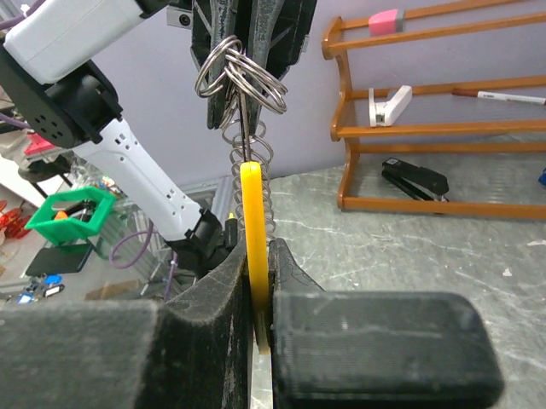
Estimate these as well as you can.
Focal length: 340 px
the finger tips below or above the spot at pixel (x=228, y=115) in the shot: below
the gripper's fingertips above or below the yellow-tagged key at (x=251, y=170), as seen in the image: below
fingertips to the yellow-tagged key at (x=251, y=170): 6.2 cm
